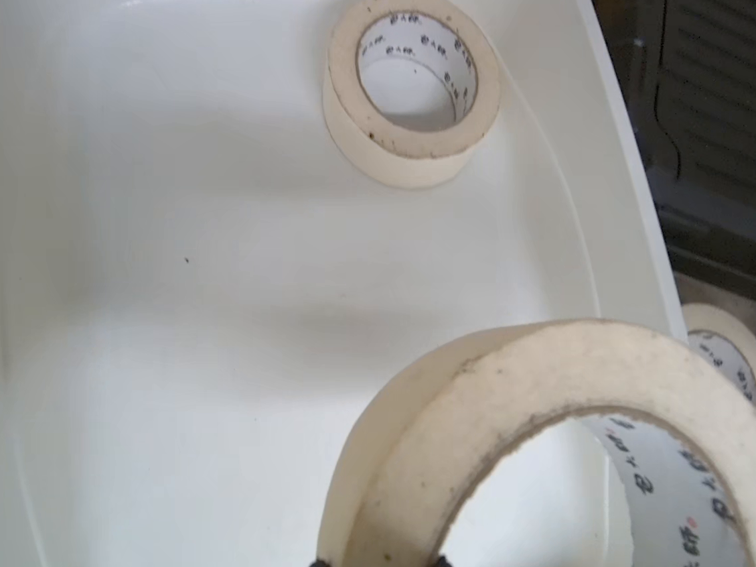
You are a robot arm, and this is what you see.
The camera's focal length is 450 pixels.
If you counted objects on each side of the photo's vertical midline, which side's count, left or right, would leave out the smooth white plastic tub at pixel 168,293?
right
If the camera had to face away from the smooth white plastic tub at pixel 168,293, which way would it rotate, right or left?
right
